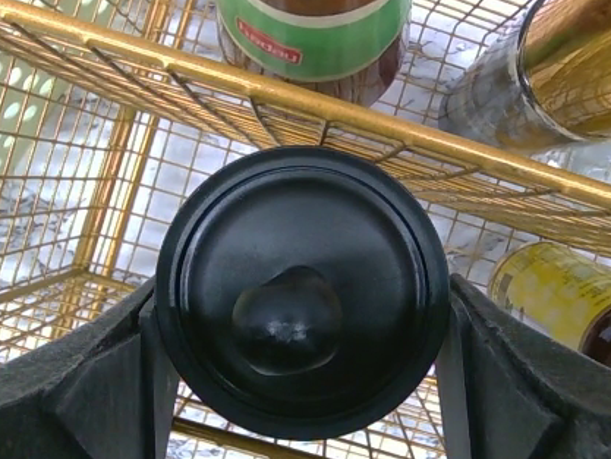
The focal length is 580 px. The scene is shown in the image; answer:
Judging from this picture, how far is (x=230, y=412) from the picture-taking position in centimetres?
11.5

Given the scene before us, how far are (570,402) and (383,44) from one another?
0.077 metres

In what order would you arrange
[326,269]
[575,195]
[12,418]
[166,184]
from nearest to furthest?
1. [12,418]
2. [575,195]
3. [326,269]
4. [166,184]

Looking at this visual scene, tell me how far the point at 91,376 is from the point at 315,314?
36 mm

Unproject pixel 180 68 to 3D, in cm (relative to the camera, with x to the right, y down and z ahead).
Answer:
(-1.9, -2.4, 8.7)

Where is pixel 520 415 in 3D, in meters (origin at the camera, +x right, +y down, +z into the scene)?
(0.031, 0.027, 0.082)

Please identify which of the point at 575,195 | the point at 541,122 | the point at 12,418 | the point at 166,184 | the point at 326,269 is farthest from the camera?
the point at 166,184

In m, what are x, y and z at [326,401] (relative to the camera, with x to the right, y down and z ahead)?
(0.004, 0.034, 0.115)

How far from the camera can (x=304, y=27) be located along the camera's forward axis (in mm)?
96

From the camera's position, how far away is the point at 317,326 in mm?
98

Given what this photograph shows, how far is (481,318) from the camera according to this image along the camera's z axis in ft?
0.355

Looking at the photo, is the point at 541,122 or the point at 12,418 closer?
the point at 12,418

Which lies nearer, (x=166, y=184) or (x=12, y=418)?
(x=12, y=418)

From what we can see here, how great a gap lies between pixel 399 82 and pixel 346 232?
0.620 ft

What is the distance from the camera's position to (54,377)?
0.277ft

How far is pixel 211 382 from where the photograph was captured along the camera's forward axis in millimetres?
115

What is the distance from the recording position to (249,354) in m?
0.100

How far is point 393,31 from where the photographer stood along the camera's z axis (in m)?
0.114

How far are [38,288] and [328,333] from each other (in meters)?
0.161

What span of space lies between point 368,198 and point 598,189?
0.041 meters

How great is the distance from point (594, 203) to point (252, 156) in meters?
0.062

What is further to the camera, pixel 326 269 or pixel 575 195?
pixel 326 269

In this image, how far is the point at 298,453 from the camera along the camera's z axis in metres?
0.140
